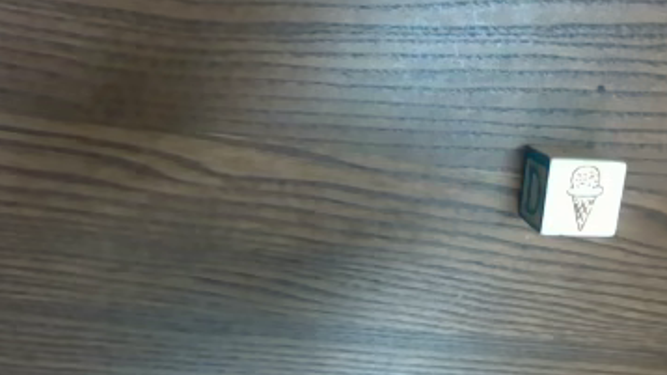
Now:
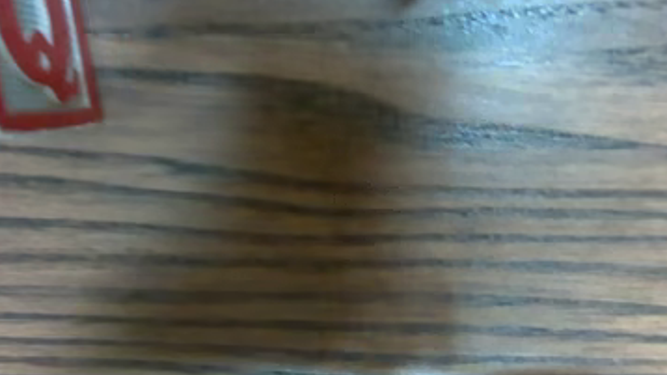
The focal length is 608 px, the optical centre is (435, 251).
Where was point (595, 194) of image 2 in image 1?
out of view
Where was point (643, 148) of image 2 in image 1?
out of view
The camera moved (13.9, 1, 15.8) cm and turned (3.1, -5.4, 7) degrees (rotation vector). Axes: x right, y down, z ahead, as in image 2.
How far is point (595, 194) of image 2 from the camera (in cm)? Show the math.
Same point in image 1: out of view, so can't triangulate
Depth by eye ≈ 10.8 cm
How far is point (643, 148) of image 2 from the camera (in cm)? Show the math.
Same point in image 1: out of view, so can't triangulate
Depth by eye ≈ 10.7 cm
